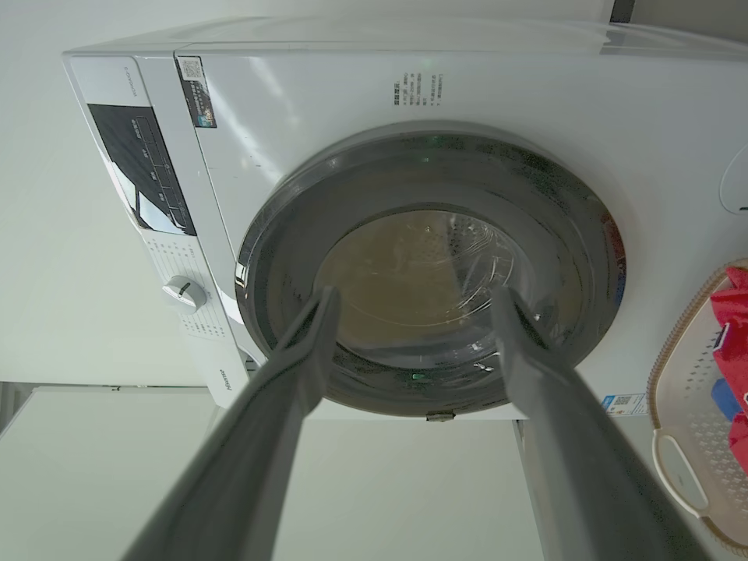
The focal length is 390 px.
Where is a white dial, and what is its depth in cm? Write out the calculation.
Position in the image: (185, 294)
Endpoints: (170, 280), (198, 308)
Size in the image = √((198 - 170)² + (308 - 280)²) = 40 px
True size ≈ 5.3 cm
Depth = focal length × true size / size in the image = 390 × 5.3 / 40 = 51.7 cm
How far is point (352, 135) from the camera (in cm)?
39.0
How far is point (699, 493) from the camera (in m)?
0.465
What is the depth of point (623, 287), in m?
0.466
